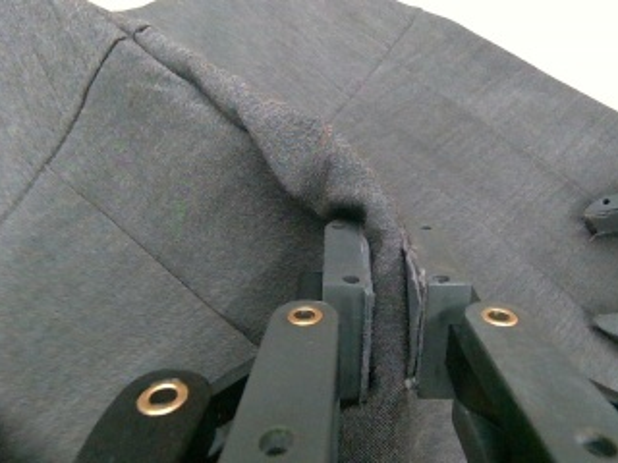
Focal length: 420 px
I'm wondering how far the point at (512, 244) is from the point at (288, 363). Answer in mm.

I get 166 mm.

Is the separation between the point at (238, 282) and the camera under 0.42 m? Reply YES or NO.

YES.

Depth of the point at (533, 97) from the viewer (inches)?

Estimated at 9 in.

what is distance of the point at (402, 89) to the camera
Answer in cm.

I'd say 23 cm.

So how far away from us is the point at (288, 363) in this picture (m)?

Around 0.06 m.

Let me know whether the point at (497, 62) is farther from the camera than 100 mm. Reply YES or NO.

YES.

